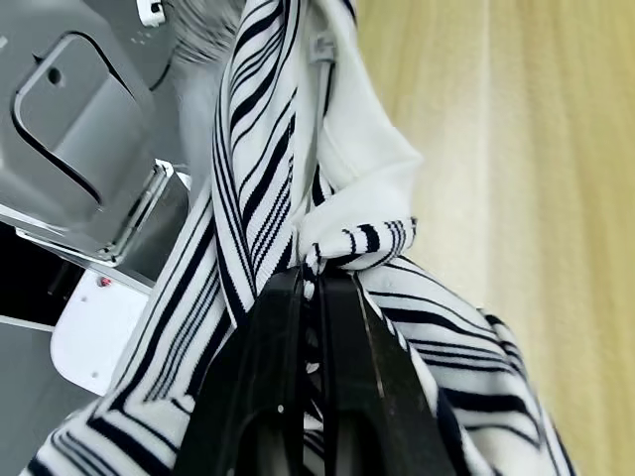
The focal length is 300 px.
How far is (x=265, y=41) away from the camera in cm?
15.0

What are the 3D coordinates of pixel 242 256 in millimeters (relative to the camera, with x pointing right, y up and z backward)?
(-26, 0, -107)

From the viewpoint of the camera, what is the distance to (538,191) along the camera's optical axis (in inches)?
8.51

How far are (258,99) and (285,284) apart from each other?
101 mm

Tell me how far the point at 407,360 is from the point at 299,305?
0.027m

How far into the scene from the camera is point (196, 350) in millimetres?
97

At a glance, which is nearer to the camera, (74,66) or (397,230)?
(397,230)

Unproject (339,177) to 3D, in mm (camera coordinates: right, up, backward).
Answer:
(10, 33, -125)

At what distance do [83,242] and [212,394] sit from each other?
240mm

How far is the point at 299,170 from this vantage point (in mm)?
125

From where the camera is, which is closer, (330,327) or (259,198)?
(330,327)

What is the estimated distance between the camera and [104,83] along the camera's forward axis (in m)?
0.169

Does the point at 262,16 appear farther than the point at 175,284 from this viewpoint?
Yes

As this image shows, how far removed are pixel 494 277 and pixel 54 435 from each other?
0.221 meters

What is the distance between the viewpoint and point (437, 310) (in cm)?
8.7

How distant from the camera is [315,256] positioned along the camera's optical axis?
9.1 centimetres

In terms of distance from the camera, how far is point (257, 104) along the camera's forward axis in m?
0.138
